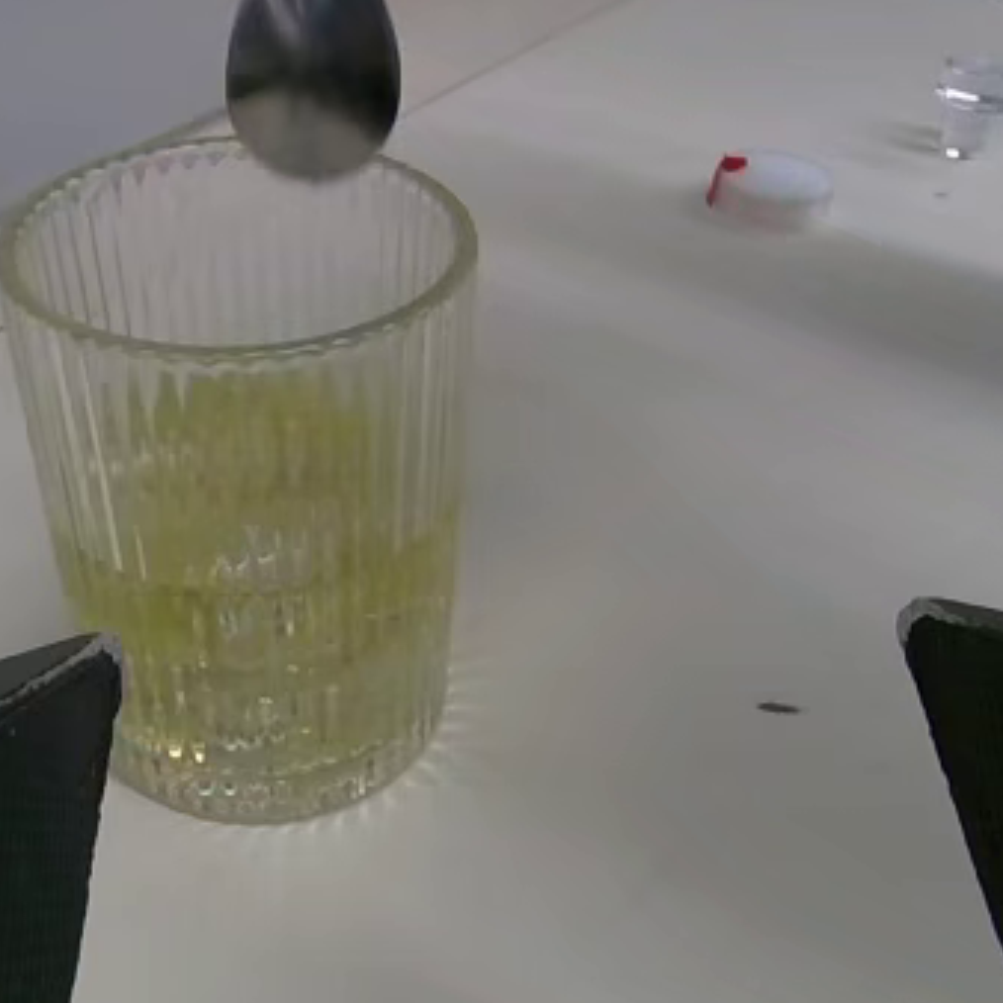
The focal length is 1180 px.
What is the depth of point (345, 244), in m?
0.188
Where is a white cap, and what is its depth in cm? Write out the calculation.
Pixel: (778, 191)
Opposite edges: (715, 170), (825, 207)
Span in the image = √((825 - 715)² + (207 - 170)²) = 116 px
Real span ≈ 3.7 cm
Distance = focal length × real span / span in the image = 1180 × 3.7 / 116 = 37.6 cm
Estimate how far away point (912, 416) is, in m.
0.291
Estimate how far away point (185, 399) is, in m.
0.145
